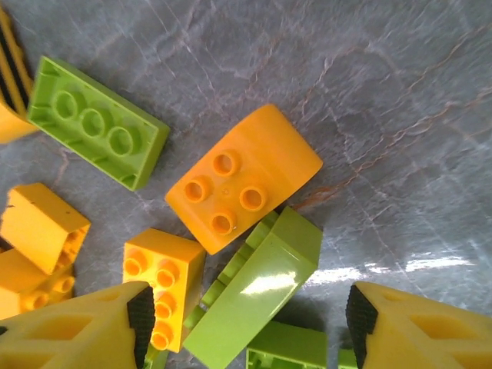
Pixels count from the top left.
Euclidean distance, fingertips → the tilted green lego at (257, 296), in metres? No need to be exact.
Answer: 0.01
